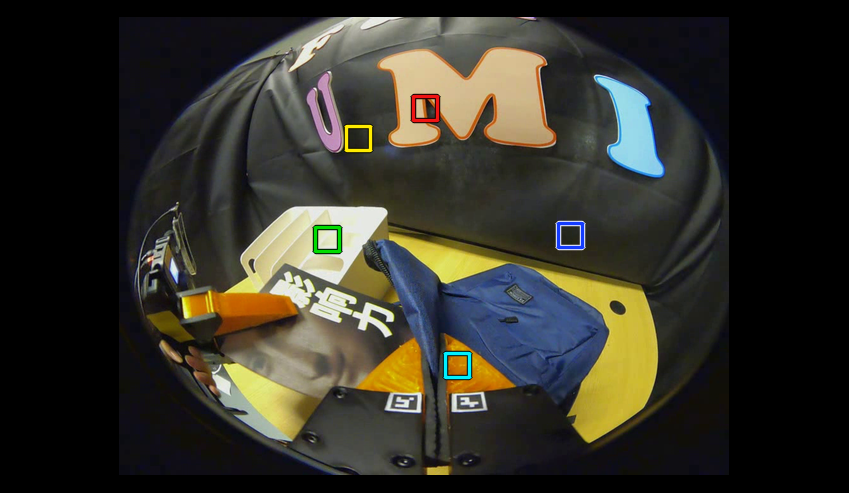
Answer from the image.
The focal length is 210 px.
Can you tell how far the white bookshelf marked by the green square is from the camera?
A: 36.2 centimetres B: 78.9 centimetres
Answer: A: 36.2 centimetres
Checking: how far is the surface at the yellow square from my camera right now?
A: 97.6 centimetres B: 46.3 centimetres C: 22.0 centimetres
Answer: B: 46.3 centimetres
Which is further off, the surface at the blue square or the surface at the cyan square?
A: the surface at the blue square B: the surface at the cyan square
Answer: A: the surface at the blue square
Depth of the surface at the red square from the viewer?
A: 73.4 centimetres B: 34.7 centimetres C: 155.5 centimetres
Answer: B: 34.7 centimetres
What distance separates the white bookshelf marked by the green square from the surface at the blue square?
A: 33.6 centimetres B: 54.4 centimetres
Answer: B: 54.4 centimetres
